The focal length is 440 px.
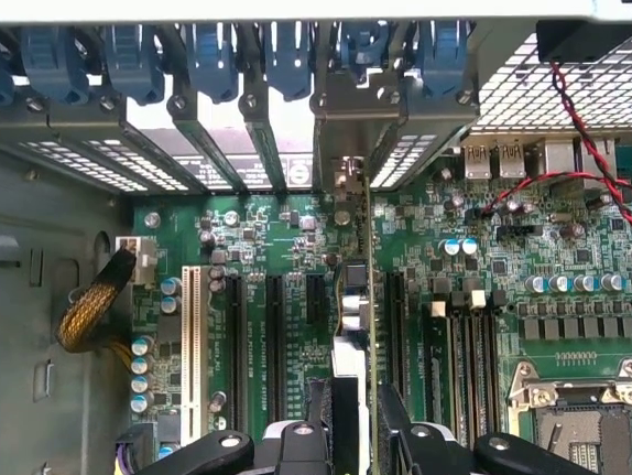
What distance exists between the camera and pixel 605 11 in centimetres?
8.4

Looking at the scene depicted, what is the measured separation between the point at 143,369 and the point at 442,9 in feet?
0.67

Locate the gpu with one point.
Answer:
[353, 304]

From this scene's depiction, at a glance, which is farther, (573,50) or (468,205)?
(468,205)

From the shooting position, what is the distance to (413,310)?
8.91 inches

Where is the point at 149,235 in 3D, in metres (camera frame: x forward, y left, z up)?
(0.228, 0.088, 0.001)

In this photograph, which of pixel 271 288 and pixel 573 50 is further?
pixel 271 288

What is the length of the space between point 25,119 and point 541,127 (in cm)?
20.2

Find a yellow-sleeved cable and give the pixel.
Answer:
(91, 309)

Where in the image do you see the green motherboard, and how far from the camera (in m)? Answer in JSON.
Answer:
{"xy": [516, 249], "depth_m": 0.230}

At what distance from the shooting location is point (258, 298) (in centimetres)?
22.6

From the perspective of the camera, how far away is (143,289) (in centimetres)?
22.5

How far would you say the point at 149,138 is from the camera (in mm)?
140

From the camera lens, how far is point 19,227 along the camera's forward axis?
0.495 feet

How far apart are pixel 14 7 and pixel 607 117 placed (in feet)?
0.69

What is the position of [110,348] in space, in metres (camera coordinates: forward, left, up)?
(0.212, 0.101, -0.054)

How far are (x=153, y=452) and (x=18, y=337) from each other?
0.10 m

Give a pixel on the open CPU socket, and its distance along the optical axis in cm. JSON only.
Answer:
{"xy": [584, 425], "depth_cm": 22.1}

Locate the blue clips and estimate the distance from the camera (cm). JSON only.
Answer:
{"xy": [280, 56], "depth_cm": 11.0}

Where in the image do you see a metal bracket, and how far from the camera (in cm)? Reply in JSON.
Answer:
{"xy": [347, 111], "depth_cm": 12.4}

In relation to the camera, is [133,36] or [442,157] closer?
[133,36]

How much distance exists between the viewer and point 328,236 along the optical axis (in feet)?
0.75

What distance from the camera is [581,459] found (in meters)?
0.22
